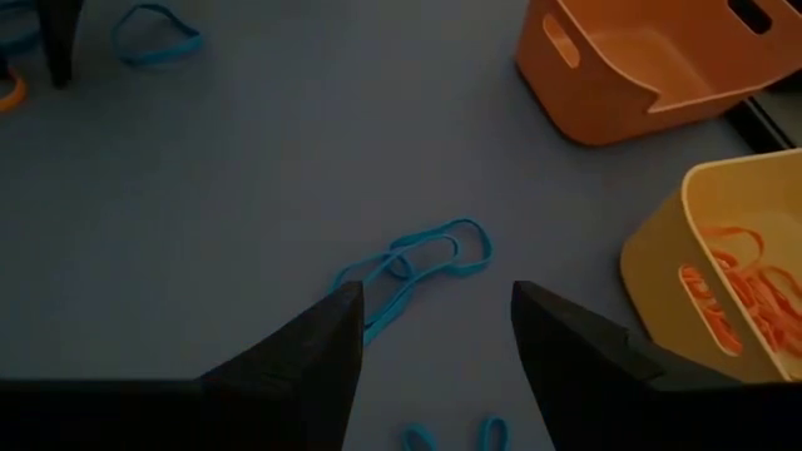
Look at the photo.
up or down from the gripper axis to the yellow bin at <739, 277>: Down
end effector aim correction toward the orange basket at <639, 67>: Right: 21 cm, up: 6 cm
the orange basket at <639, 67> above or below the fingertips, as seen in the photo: Above
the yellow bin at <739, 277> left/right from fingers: Right: 22 cm
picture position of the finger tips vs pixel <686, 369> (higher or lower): Higher
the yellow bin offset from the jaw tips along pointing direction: 16 cm
